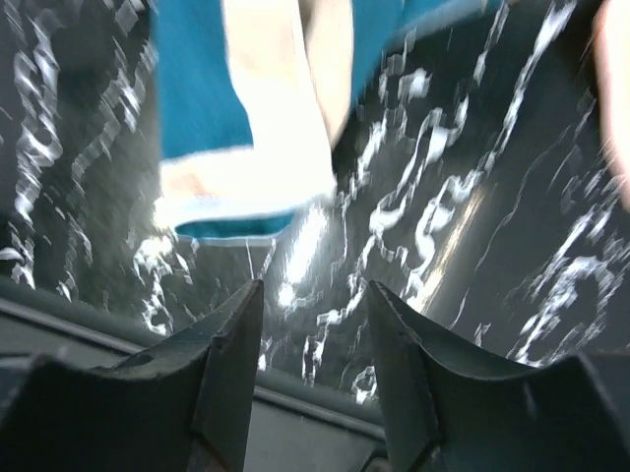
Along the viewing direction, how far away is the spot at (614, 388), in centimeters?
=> 3.2 cm
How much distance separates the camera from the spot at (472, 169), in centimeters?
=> 30.7 cm
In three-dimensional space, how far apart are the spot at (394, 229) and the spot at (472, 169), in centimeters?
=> 7.8 cm
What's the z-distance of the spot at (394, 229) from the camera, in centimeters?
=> 32.5 cm
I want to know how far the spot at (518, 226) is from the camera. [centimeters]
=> 32.3 cm
